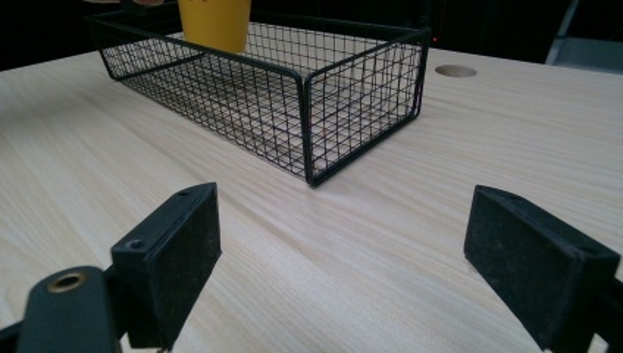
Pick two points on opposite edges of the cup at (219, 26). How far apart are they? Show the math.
Real span ≈ 6.3 cm
Endpoints: (182, 26), (247, 26)
Apparent span = 247 - 182 = 65 px
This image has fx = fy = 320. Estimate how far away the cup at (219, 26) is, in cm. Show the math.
Depth = focal length · real span / apparent span = 320 · 6.3 / 65 = 31.0 cm
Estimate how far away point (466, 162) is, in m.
0.24
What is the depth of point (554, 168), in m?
0.23
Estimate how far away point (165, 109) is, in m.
0.34
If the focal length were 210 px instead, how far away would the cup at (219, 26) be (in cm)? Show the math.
Depth = focal length · real span / apparent span = 210 · 6.3 / 65 = 20.4 cm
